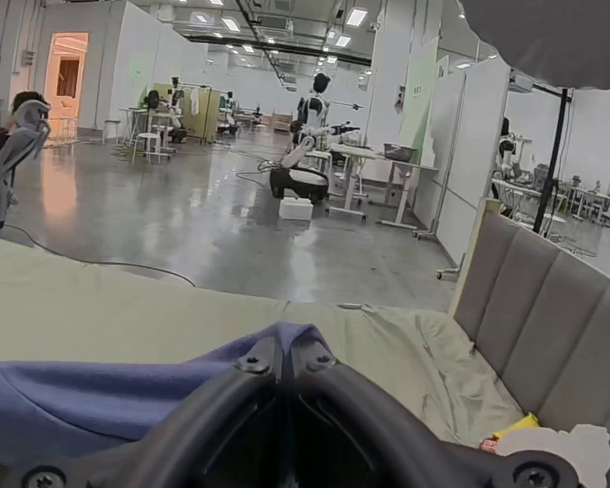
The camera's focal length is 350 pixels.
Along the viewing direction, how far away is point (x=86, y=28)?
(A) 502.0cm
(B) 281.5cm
A
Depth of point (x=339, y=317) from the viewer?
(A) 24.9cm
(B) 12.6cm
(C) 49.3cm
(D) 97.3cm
D
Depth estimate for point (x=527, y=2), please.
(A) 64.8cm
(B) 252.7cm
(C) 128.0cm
A
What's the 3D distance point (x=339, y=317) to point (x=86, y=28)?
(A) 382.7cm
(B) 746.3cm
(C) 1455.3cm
B
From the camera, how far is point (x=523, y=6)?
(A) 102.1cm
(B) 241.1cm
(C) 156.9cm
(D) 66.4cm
D
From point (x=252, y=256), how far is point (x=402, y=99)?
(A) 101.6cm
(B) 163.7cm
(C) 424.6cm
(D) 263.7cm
C
